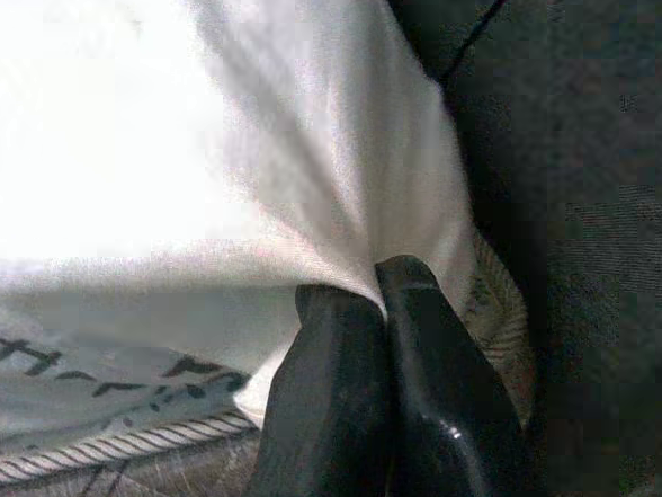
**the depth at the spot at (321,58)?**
Looks like 11.6cm.

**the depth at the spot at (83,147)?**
Looks like 10.1cm.

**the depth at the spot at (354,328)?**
Looks like 6.9cm.

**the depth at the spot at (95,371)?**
Looks like 16.4cm.

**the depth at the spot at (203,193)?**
Looks like 8.4cm.

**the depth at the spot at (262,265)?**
Looks like 7.9cm.

